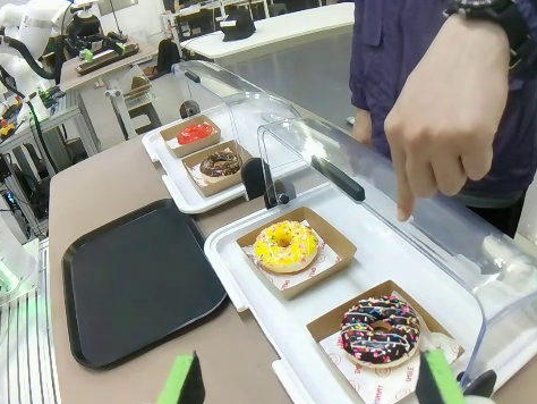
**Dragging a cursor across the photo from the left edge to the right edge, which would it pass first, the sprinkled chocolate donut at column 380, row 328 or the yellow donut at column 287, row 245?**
The yellow donut

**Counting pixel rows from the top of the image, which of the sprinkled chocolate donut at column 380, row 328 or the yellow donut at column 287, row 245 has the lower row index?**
The yellow donut

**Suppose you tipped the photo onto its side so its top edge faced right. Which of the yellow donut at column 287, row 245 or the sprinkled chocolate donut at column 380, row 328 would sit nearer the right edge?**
The yellow donut

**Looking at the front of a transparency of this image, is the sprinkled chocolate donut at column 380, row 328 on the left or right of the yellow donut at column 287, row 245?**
Right

